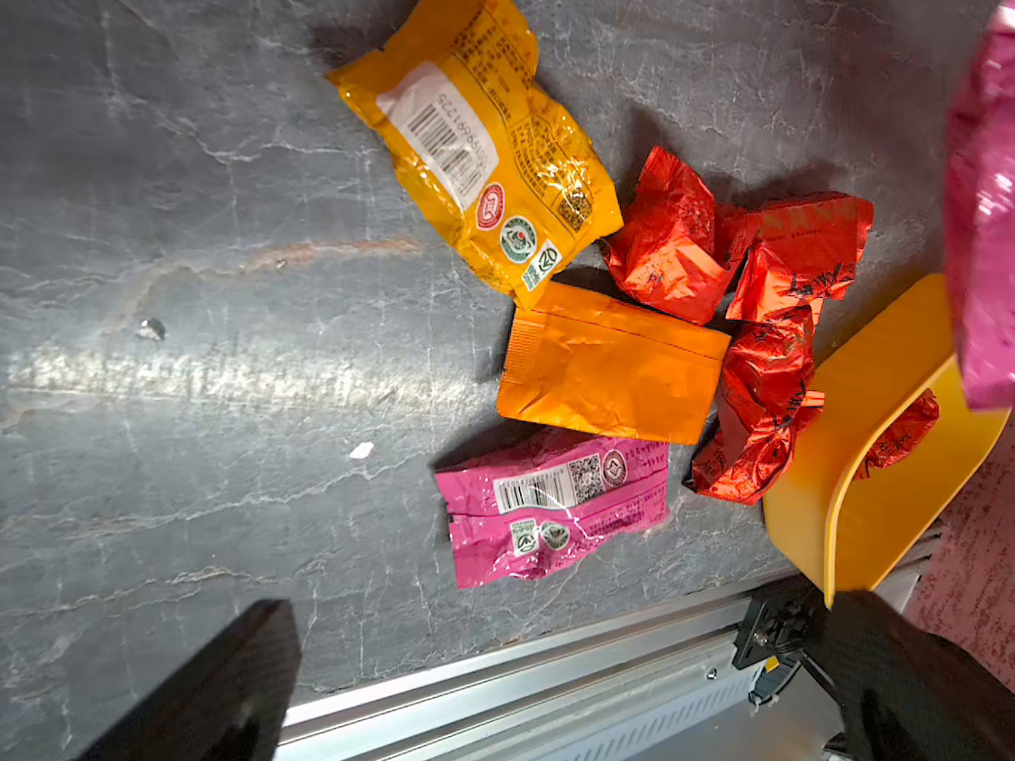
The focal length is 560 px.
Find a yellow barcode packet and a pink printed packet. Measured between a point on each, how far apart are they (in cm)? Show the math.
Yellow barcode packet: pixel (500, 171), depth ≈ 17.8 cm
Pink printed packet: pixel (545, 497), depth ≈ 23.3 cm
Offset in the image plane ≈ 11.5 cm
Depth offset = 23.3 − 17.8 = 5.5 cm
Total distance = √(offset in the image plane² + depth offset²) = √(11.5² + 5.5²) = 12.7 cm
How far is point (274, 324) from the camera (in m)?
0.18
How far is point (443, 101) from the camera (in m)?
0.16
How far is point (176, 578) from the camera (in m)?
0.19
